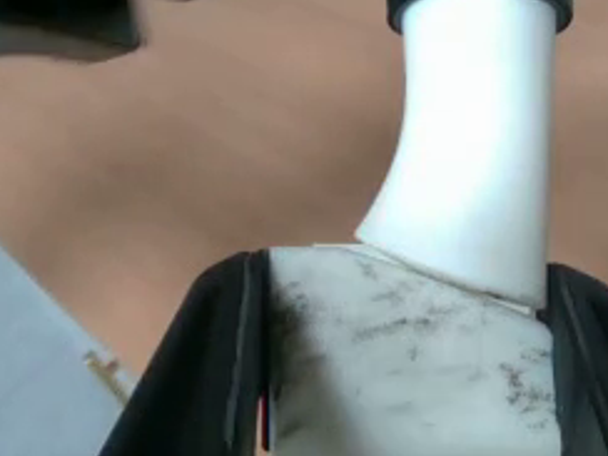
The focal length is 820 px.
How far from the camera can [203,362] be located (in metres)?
0.11

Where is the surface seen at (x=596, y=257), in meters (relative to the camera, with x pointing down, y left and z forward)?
(0.018, -0.177, 0.486)

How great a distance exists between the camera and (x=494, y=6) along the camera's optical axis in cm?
12.4

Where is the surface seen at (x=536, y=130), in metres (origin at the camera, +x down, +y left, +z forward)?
(-0.015, -0.036, 0.126)

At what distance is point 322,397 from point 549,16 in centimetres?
6.8

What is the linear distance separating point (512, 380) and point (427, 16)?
5.7 cm

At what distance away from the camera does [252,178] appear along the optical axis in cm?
64.2

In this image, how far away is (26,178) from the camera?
0.74 meters

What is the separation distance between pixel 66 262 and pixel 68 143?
0.16 m

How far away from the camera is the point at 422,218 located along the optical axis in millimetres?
124

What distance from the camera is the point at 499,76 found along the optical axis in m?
0.12

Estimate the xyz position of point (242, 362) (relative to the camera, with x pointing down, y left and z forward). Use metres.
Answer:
(0.018, 0.008, 0.109)

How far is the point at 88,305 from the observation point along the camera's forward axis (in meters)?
0.59

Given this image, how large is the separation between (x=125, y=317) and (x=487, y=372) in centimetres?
47.8

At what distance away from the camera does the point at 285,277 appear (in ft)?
0.42

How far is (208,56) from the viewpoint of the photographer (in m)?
0.79
